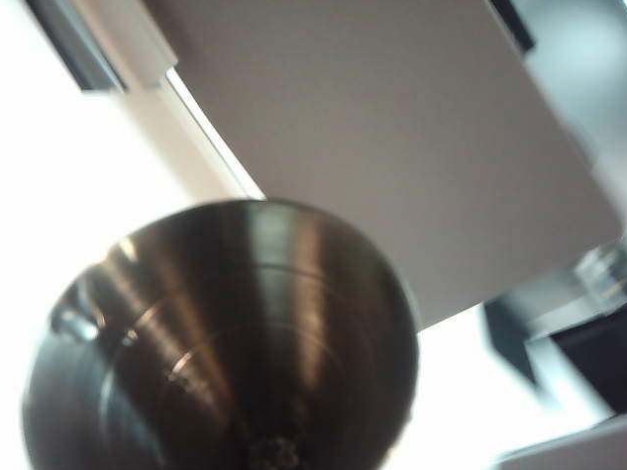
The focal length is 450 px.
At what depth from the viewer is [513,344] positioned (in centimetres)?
110.0

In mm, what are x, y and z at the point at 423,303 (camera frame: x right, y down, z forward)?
(127, 79, 518)

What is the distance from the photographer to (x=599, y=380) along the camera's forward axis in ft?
5.74

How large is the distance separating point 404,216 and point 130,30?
368mm

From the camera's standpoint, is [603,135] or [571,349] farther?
[603,135]

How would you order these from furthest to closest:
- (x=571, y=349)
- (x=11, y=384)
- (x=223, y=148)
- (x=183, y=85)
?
(x=571, y=349)
(x=223, y=148)
(x=183, y=85)
(x=11, y=384)

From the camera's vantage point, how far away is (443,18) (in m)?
0.41

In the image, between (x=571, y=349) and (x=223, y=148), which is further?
(x=571, y=349)

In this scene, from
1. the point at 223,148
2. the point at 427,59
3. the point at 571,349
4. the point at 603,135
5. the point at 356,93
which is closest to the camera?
the point at 427,59

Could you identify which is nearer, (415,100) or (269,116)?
(415,100)

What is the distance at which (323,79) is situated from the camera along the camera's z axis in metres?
0.47

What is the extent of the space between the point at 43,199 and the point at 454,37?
1.245ft

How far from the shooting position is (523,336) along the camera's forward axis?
1.21 metres

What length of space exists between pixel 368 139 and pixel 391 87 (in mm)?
56

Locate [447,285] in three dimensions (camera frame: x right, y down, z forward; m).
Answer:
(0.148, 0.056, 0.498)

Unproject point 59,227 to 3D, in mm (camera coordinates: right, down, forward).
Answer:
(-201, -6, 362)

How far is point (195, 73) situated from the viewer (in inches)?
20.70

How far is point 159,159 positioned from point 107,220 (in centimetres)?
11.3

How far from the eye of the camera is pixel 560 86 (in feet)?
10.65

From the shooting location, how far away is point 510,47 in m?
0.40

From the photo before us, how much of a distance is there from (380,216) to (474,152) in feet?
0.39

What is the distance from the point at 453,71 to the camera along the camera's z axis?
422mm

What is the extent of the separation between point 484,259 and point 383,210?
0.386ft
